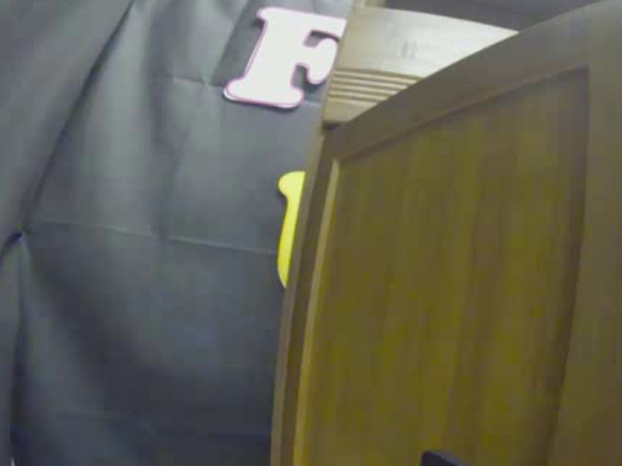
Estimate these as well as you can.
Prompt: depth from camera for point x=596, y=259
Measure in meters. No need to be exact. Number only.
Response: 0.10

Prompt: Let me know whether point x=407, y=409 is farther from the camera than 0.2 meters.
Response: No

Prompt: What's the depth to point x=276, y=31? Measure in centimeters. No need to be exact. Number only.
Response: 61

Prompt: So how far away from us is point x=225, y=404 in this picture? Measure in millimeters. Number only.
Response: 508

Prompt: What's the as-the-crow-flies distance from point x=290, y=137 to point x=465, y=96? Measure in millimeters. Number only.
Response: 433

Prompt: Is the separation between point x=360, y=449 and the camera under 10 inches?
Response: Yes

